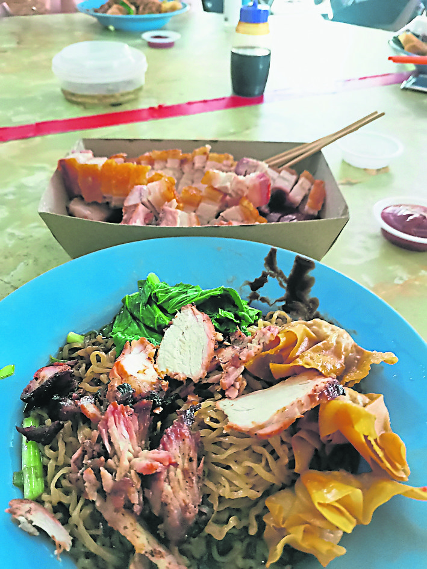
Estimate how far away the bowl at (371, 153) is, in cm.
45.7
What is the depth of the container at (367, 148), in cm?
45.7
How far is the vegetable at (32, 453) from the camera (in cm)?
20.1
